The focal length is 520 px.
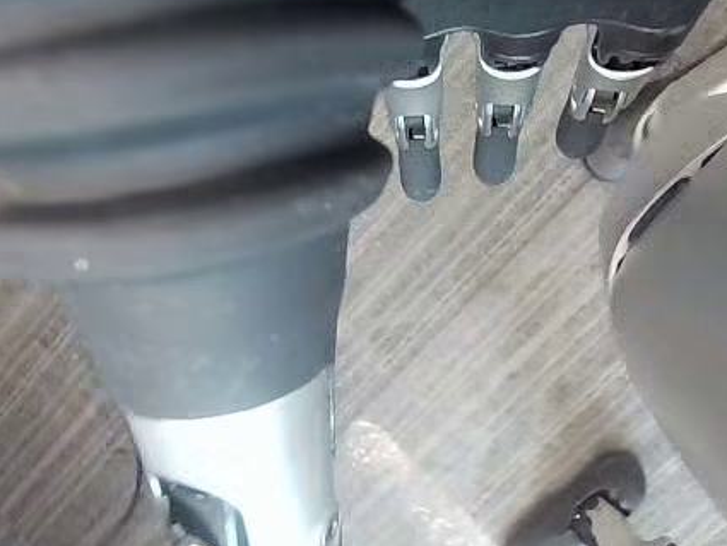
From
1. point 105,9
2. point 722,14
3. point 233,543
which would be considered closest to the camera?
point 105,9

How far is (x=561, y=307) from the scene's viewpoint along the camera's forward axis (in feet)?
1.859

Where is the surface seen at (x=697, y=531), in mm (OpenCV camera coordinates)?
(391, 302, 552)

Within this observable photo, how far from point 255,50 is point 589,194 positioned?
576mm

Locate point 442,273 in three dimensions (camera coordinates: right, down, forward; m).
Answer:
(0.092, 0.001, 0.595)

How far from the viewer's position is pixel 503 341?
0.581 m

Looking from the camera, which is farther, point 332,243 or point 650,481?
point 650,481

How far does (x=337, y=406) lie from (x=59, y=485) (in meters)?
0.404

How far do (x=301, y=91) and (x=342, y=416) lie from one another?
0.600m

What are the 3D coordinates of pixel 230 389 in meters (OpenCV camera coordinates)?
(-0.016, 0.014, 0.061)

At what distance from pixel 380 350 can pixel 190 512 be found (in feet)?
1.797

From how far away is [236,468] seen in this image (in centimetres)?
6.4

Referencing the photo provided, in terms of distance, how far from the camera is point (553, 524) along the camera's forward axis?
1.839 ft

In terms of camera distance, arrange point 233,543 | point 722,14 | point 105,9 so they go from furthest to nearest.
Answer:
point 722,14 → point 233,543 → point 105,9

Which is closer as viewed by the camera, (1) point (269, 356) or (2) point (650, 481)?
(1) point (269, 356)

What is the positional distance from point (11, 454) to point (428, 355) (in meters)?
0.584

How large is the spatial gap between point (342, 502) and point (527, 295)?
1.124 feet

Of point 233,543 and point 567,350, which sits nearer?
point 233,543

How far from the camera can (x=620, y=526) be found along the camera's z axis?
0.482 metres

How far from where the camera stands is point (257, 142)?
0.054m

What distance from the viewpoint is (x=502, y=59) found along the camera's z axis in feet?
0.470

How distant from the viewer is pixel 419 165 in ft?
0.662

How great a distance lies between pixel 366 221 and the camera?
609 millimetres
